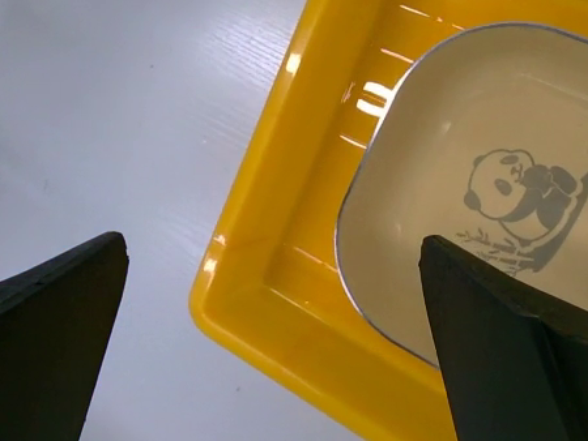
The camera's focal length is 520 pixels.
* **the binned cream plate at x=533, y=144 lateral displacement from the gripper axis:** 4.4in right
* **gripper advance to level with the binned cream plate:** 3.0in
